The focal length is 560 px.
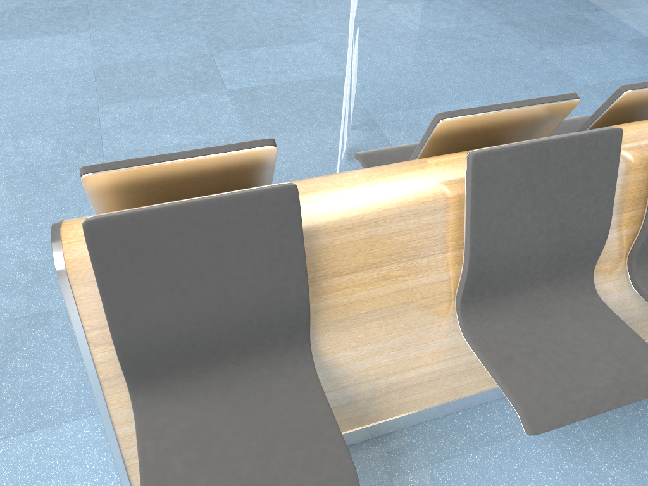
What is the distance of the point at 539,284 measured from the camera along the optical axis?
1.76 m

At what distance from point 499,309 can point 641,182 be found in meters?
0.61

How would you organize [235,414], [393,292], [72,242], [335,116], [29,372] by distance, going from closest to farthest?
[72,242] < [235,414] < [393,292] < [29,372] < [335,116]

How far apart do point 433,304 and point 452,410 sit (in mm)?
446

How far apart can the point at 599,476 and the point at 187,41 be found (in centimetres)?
344

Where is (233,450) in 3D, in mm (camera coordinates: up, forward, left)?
(-510, 1376, 223)

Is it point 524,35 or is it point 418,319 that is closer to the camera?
point 418,319

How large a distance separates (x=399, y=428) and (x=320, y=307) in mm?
584

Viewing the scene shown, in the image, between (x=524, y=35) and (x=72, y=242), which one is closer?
(x=72, y=242)

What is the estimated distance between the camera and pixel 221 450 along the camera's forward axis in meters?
1.38

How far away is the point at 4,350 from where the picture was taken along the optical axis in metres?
2.01

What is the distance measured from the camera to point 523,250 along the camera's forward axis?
5.37ft

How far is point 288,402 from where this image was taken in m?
1.49

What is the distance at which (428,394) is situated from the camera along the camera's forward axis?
6.06ft

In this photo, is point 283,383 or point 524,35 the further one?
point 524,35

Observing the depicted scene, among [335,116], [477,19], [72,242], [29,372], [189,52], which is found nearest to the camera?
[72,242]

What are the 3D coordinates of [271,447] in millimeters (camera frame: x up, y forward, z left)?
(-504, 1385, 129)

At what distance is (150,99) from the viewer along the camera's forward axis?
3262 mm

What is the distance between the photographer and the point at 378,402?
1.79 m

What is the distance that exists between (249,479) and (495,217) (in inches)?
36.9

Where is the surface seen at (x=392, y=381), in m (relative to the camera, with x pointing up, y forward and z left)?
(-0.44, 1.77, -0.22)

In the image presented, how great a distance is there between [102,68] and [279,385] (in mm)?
2760

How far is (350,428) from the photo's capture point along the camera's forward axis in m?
1.79
